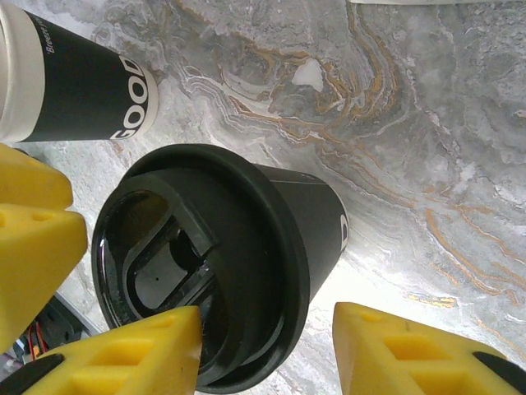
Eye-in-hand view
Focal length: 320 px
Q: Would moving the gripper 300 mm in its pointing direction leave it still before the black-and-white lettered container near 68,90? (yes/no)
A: No
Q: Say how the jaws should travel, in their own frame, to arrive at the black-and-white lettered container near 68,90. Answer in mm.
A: Left: 118 mm; up: 49 mm; forward: 132 mm
